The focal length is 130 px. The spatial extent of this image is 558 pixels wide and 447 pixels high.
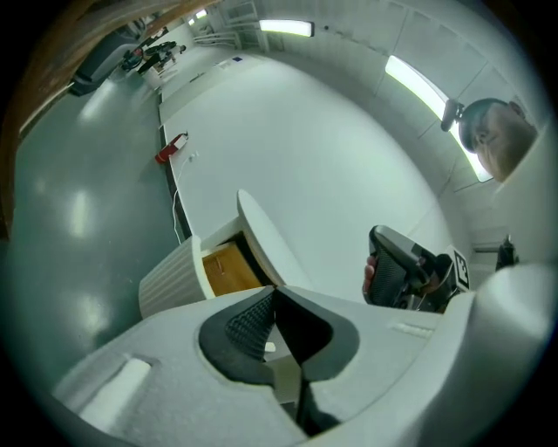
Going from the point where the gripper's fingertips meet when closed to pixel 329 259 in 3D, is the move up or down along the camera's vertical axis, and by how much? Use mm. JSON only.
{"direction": "down", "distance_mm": 209}

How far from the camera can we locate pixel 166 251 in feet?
2.629

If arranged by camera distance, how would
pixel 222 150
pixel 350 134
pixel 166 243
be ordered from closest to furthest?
pixel 166 243 < pixel 350 134 < pixel 222 150

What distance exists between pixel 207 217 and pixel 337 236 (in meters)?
1.057

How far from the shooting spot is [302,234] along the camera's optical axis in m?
0.920

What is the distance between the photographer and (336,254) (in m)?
0.863

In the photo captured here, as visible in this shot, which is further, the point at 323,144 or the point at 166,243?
the point at 323,144

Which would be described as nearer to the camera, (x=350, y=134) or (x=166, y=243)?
(x=166, y=243)

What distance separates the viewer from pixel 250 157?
1092 millimetres

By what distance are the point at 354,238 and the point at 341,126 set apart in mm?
1038

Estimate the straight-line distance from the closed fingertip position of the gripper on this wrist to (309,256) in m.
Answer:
0.829

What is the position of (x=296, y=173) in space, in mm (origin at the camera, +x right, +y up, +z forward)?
(154, 390, 1002)

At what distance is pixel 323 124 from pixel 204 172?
123.3 cm

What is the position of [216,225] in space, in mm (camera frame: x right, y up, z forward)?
(-502, -28, 1028)

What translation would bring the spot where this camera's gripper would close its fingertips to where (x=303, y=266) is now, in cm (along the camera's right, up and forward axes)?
(17.6, -25.7, 77.2)

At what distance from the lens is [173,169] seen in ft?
3.955

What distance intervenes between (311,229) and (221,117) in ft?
5.273

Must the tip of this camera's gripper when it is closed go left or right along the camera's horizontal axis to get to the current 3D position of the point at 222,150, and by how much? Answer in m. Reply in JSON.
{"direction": "left", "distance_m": 0.549}

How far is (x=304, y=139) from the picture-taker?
104.0 cm

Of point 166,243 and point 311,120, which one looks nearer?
point 166,243

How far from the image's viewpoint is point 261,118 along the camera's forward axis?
114.7 centimetres

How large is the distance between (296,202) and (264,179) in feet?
1.056

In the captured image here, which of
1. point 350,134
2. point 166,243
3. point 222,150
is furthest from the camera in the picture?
point 222,150

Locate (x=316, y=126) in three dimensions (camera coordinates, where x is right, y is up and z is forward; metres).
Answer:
(0.360, 0.900, 1.044)

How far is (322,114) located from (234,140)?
91.5 cm

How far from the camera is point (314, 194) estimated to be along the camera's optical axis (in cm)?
95.4

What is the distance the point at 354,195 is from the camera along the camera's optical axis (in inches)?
35.54
